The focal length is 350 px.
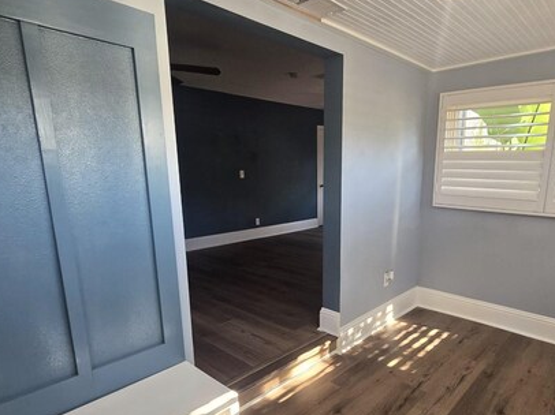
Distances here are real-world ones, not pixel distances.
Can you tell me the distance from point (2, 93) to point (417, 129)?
2.73 m

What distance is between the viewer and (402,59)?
275 centimetres

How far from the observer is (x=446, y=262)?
120 inches

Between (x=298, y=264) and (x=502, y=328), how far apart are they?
2.43 meters

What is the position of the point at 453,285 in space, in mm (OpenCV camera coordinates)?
(1638, 730, 3007)

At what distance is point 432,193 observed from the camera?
3104mm

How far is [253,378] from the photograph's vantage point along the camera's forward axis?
2061mm

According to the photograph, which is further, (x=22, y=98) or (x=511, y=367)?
(x=511, y=367)

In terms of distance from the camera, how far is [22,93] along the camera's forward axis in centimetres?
133

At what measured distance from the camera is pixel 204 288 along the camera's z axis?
12.2ft

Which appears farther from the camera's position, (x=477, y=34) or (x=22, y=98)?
(x=477, y=34)

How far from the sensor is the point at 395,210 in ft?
9.55

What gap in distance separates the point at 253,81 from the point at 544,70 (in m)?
3.31

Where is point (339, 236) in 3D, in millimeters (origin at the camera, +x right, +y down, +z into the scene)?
(459, 218, 2473)

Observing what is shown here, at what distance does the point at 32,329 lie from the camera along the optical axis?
1.36m

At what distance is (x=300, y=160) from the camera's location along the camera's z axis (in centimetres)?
681

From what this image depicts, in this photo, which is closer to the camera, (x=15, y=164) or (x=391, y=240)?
(x=15, y=164)

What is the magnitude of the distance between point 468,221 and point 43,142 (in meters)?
2.91

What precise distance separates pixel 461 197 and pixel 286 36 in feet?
6.37

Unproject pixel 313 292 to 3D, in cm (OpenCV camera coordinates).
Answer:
(38, 86, 343)

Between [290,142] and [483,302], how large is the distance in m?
4.56

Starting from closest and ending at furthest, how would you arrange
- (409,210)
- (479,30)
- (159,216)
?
(159,216)
(479,30)
(409,210)

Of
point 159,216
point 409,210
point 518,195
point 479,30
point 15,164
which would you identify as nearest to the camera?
point 15,164
